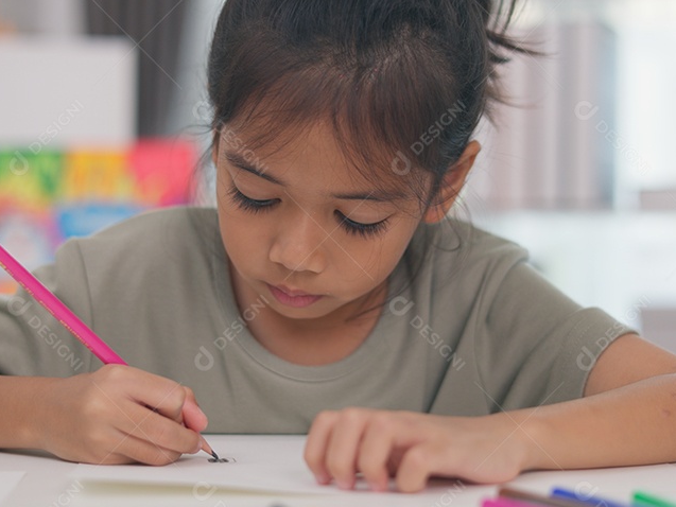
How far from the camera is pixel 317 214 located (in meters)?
0.81

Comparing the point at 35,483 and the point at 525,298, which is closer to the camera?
the point at 35,483

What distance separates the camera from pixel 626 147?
114 inches

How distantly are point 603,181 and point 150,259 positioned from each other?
2122 mm

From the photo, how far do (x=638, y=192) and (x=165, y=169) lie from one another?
1.29 m

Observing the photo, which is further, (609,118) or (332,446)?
(609,118)

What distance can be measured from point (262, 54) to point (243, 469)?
355 mm

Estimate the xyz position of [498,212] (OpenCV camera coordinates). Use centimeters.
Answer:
(48, -12, 297)

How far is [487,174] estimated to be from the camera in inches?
116

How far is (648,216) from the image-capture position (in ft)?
9.29

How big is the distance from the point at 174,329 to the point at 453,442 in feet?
1.50

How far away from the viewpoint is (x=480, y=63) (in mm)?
929

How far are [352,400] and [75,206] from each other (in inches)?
72.2

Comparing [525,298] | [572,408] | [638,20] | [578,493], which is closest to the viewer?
[578,493]

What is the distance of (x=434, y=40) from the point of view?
0.87m

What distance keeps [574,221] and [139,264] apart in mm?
2141

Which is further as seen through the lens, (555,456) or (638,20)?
(638,20)

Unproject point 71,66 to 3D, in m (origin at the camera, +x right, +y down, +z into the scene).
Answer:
(-0.76, -0.54, 2.81)

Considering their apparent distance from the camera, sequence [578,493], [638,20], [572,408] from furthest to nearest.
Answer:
[638,20]
[572,408]
[578,493]

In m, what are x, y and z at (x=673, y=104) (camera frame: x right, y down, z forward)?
(0.97, -0.43, 2.86)

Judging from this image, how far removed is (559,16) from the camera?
2.91 metres

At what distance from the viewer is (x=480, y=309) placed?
3.31 feet

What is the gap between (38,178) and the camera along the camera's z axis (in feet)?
8.60
